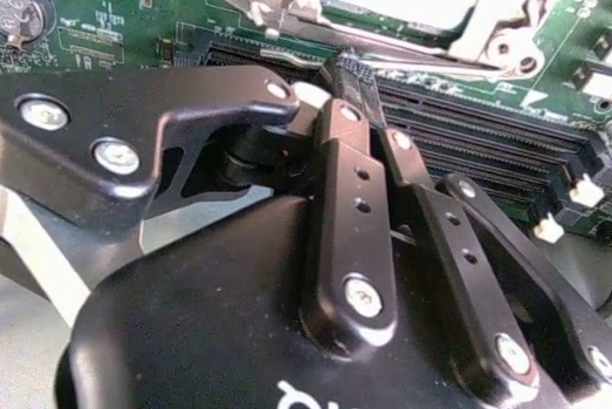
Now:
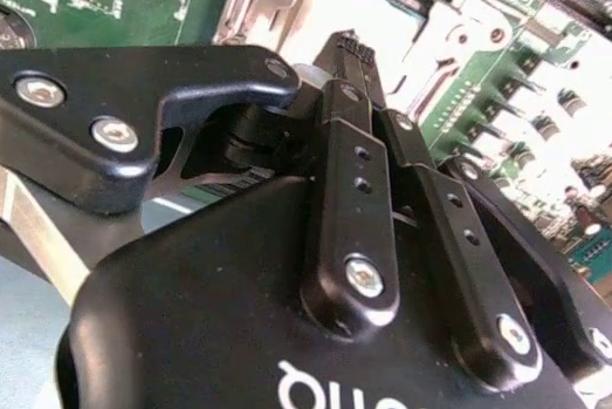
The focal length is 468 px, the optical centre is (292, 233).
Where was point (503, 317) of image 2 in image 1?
on the gripper
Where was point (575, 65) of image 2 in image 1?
out of view
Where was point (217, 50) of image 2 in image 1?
moved
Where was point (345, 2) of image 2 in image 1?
out of view
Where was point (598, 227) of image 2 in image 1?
out of view
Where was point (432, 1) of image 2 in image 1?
out of view
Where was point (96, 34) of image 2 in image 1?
out of view
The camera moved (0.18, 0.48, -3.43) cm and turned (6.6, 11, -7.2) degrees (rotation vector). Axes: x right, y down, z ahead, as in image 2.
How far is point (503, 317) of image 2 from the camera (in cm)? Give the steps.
Match in image 1: it moves with the camera, so can't triangulate
Estimated depth ~ 7.1 cm
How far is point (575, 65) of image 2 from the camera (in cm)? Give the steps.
Match in image 1: out of view, so can't triangulate
Estimated depth ~ 16.6 cm
